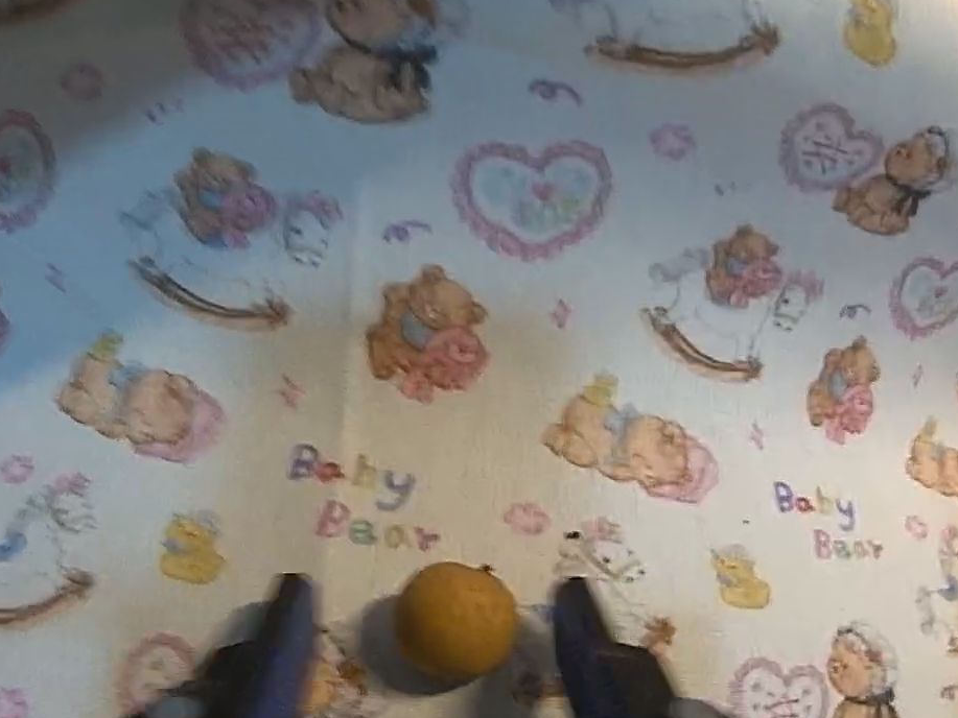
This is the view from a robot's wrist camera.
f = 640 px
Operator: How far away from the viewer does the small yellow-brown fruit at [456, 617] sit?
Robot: 0.113 metres
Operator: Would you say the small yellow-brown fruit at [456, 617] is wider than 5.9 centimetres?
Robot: nope
